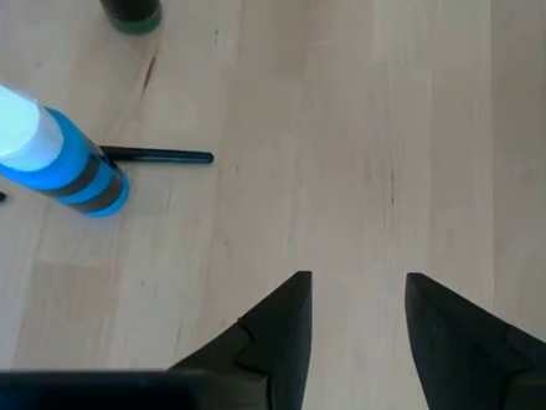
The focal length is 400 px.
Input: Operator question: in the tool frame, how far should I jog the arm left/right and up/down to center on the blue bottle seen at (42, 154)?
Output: The sideways and vertical offset from the gripper's axis to the blue bottle seen at (42, 154) is 12.0 cm left and 2.6 cm up.
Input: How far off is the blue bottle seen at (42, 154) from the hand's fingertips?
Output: About 13.5 cm from the blue bottle seen at (42, 154).
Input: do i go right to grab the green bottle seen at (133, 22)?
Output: nope
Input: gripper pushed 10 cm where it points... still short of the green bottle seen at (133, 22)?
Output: yep
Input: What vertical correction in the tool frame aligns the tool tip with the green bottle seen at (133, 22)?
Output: It's 8.3 cm up.
